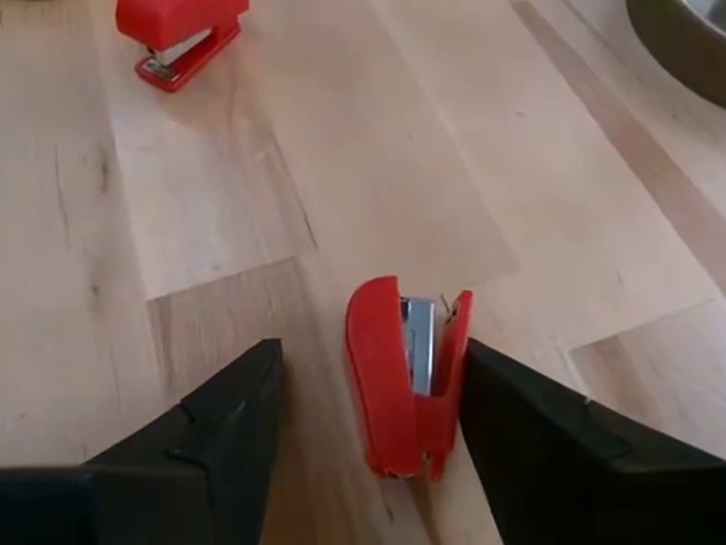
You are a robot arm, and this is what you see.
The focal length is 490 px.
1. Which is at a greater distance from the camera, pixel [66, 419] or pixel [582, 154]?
It would be pixel [582, 154].
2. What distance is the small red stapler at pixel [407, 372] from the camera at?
Estimated at 9.5 cm.
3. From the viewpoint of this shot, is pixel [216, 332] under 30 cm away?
Yep.
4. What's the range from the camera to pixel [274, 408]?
Maybe 9.3 cm.
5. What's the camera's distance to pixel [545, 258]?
It's 13.0 cm away.
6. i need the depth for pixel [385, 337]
Estimated at 9.7 cm.
